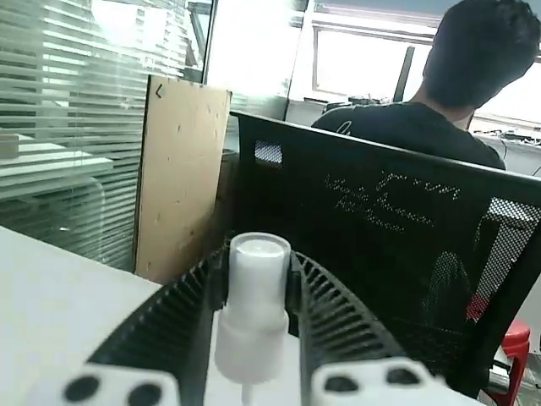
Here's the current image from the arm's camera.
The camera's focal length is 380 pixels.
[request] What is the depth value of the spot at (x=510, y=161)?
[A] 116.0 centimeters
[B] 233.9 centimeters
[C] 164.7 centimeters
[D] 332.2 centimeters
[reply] [C]
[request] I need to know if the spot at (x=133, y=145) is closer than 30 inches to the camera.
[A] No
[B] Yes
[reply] [A]
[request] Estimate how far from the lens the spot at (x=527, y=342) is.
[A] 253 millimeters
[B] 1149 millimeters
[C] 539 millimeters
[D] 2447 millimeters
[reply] [B]
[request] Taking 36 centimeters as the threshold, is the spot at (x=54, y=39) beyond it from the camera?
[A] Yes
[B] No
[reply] [A]
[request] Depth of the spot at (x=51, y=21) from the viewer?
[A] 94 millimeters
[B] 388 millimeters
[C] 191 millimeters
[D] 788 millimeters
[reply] [D]
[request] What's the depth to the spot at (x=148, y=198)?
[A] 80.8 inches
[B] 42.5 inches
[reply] [B]
